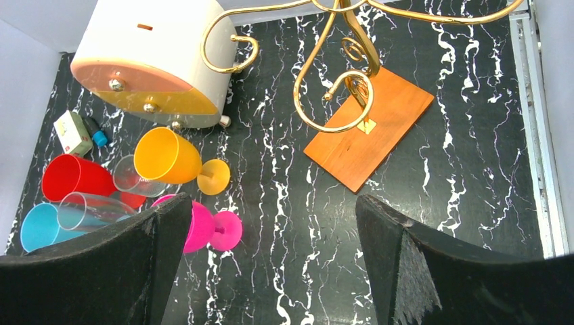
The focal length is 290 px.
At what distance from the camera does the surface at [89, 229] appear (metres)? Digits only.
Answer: 0.415
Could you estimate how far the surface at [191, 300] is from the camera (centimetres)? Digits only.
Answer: 54.3
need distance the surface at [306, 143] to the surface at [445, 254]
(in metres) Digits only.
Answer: 0.491
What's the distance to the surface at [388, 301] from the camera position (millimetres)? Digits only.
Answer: 105
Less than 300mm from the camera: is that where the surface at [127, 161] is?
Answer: no
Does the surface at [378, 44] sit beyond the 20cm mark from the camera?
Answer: yes
